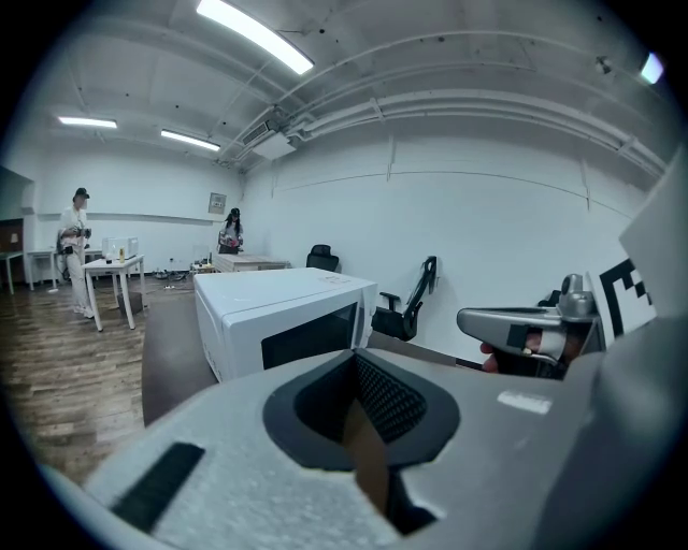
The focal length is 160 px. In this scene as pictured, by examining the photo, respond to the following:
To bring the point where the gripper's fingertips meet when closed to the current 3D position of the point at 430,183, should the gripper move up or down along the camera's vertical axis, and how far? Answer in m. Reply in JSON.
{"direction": "up", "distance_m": 1.094}

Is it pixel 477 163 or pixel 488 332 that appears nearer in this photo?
pixel 488 332

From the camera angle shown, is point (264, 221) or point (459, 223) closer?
point (459, 223)

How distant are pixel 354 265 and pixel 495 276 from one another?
167.6cm

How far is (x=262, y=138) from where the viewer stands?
2.211m

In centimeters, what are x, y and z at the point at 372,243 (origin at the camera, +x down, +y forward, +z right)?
(-39.1, 204.7, 32.0)

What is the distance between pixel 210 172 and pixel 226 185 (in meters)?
0.571

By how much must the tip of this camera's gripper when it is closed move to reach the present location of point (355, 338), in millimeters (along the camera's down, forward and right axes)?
(140, 348, 15)

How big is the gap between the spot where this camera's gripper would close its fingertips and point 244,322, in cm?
15.3

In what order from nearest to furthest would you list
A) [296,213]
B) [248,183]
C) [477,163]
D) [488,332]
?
1. [488,332]
2. [477,163]
3. [296,213]
4. [248,183]

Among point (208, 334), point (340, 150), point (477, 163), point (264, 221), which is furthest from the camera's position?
point (264, 221)

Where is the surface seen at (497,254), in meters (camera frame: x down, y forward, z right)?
(-0.200, 1.300, 1.520)

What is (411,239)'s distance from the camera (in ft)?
5.860

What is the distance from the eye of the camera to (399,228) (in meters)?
1.849

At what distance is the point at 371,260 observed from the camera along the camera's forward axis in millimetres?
2071

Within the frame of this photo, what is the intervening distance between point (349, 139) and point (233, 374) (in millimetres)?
2966

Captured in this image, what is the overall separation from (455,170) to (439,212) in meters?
0.538

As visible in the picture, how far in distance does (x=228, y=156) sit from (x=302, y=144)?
7.030 ft

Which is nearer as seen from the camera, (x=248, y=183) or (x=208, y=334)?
(x=208, y=334)

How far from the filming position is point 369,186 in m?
2.014

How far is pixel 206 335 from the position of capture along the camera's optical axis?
26.5 cm

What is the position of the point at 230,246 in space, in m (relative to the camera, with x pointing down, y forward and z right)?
(-0.519, 2.692, -2.234)

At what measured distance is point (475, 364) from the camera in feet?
4.635

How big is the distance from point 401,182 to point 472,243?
3.574 ft

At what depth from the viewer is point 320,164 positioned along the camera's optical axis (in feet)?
7.969

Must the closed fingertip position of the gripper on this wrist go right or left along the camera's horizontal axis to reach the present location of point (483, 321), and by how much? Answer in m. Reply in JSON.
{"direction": "right", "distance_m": 0.117}

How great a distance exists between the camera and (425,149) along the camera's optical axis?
1582mm
